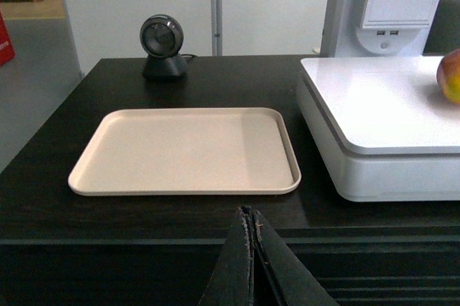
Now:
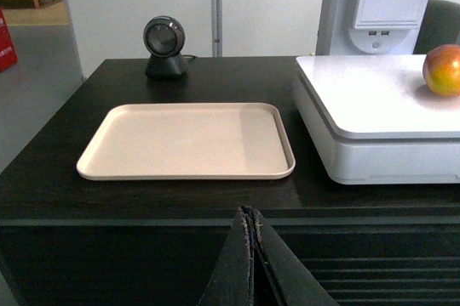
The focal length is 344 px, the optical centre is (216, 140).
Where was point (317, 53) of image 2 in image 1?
[322, 54]
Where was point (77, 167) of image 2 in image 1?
[69, 181]
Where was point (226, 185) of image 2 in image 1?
[227, 201]
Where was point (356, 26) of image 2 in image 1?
[364, 26]
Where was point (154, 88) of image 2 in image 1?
[152, 91]
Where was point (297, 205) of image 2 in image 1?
[304, 223]
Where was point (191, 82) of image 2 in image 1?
[190, 84]
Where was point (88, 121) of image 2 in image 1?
[82, 127]
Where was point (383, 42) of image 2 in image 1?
[392, 42]
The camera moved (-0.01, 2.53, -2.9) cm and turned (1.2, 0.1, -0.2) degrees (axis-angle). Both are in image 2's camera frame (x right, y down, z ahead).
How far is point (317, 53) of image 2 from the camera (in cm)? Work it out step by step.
Match in image 1: (322, 54)
Lens distortion: small
Without the rotation = (322, 54) rotated by (-1.2, -0.1, 0.2) degrees = (321, 62)
Shift in y = 62 - 53 = 9 px, too small to triangulate
Depth by eye: about 75.6 cm
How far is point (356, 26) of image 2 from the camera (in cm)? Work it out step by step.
Match in image 1: (364, 26)
Lens distortion: small
Without the rotation = (364, 26) rotated by (-1.2, -0.1, 0.2) degrees = (363, 35)
Shift in y = 35 - 26 = 9 px, too small to triangulate
Depth by eye: about 63.3 cm
